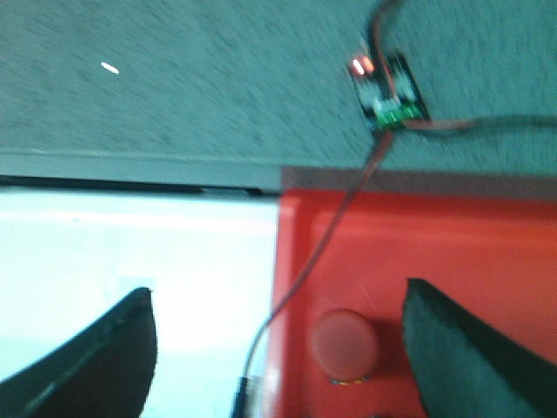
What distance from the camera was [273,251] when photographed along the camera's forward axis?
1.091 ft

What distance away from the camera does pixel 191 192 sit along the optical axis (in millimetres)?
357

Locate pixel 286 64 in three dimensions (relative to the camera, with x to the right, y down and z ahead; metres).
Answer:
(0.007, -0.085, 0.274)

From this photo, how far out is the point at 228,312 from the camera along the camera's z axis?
0.321 meters

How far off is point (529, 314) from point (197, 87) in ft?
0.891

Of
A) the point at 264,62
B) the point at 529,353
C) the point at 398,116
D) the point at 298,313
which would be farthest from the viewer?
the point at 298,313

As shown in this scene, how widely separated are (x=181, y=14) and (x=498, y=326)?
0.305 metres

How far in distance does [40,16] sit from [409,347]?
33.0 centimetres

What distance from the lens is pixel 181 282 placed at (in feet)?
1.093

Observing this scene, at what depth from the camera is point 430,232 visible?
1.049 feet

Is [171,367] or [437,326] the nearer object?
[437,326]

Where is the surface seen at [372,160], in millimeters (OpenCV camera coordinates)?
(55, -22, 244)

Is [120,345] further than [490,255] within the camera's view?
No

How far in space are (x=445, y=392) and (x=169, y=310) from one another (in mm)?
266

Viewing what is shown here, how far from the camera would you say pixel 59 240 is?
357 millimetres

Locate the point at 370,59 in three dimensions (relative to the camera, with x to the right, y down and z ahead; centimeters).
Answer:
(5.6, -8.2, 25.5)

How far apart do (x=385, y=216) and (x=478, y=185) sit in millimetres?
80

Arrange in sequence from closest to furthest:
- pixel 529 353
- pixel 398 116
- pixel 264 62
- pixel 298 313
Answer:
1. pixel 529 353
2. pixel 398 116
3. pixel 264 62
4. pixel 298 313

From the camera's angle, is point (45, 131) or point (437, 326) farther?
point (45, 131)

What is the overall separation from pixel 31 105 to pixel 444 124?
0.859 feet

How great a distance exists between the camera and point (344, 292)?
1.036ft

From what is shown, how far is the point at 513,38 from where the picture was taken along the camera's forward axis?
25.9cm

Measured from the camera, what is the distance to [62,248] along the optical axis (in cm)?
35.5
